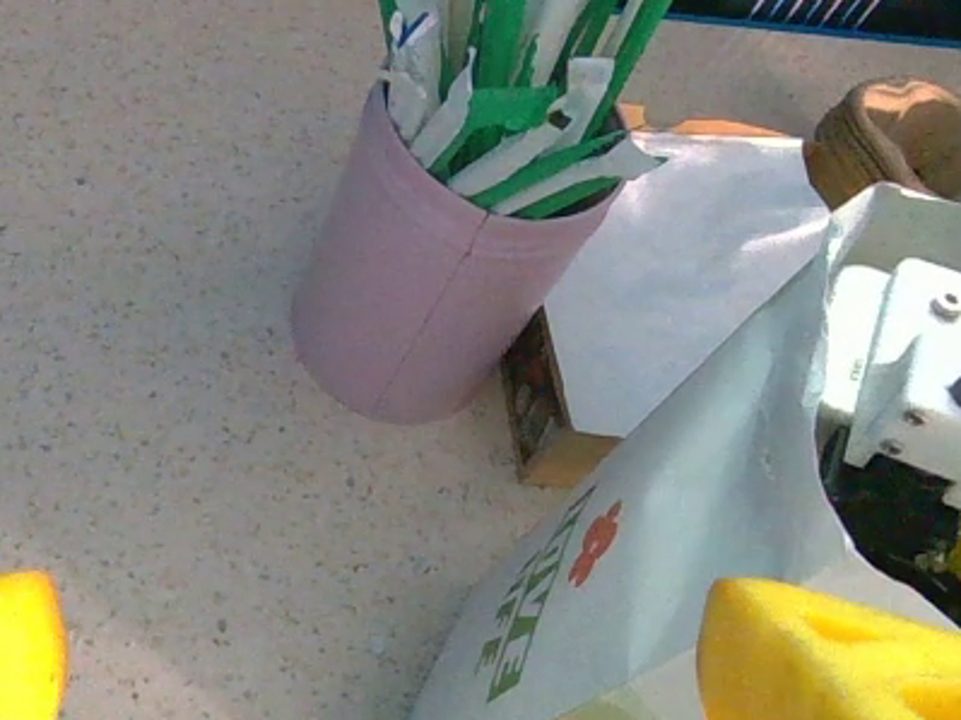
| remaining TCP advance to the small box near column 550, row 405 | 28.3 cm |
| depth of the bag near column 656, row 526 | 21.1 cm |
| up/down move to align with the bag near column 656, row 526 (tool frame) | down by 7.2 cm |
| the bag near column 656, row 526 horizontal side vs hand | right |
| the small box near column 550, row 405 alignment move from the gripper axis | right by 7.6 cm; down by 16.7 cm |
